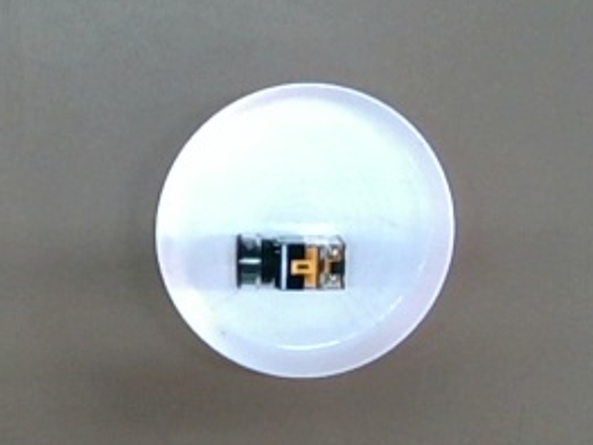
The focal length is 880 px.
Tell me how wide the white disc at (298, 161) is.
18.5 cm

From this vantage point, how far off is the white disc at (298, 161)?
54.9 cm

